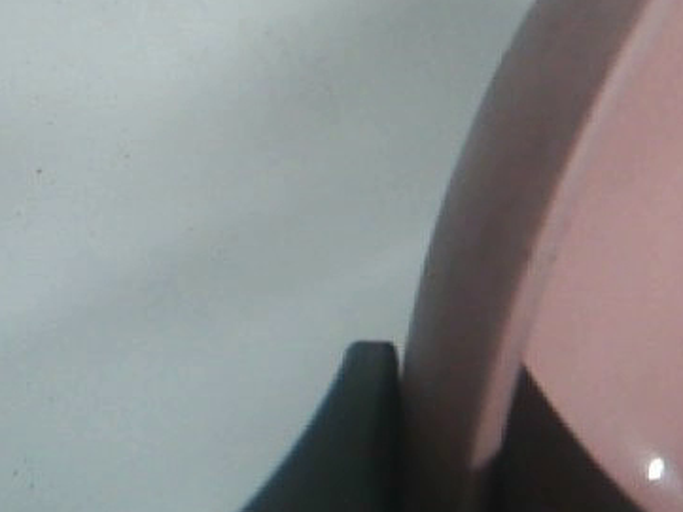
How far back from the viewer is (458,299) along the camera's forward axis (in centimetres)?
9.3

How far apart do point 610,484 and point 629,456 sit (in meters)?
0.058

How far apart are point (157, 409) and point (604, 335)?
0.587 feet

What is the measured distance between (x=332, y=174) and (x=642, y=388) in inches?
6.64

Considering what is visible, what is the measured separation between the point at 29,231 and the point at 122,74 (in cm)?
4.6

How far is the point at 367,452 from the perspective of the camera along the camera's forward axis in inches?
3.57

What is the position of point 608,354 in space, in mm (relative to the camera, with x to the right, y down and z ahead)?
(38, 14, 133)

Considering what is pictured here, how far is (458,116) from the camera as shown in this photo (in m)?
0.317

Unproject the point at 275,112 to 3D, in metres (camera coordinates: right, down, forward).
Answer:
(-0.019, -0.042, 0.277)

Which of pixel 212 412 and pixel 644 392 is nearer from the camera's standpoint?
pixel 644 392

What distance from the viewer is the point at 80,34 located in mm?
240

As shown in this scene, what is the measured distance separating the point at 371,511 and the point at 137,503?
221 mm

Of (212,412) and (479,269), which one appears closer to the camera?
(479,269)

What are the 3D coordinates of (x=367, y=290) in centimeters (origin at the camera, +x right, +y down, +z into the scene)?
(0.9, 1.1, 31.5)

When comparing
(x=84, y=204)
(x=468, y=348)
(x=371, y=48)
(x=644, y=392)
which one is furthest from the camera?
(x=371, y=48)

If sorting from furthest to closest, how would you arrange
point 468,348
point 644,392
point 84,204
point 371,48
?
1. point 371,48
2. point 84,204
3. point 644,392
4. point 468,348

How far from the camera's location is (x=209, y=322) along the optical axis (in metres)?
0.285

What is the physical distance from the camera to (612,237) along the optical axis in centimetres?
13.0

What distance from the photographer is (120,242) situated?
26.2 cm

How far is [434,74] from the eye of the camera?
306mm

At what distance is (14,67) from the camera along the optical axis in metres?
0.234

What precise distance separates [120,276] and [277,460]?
0.086m

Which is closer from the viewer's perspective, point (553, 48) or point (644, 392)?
point (553, 48)
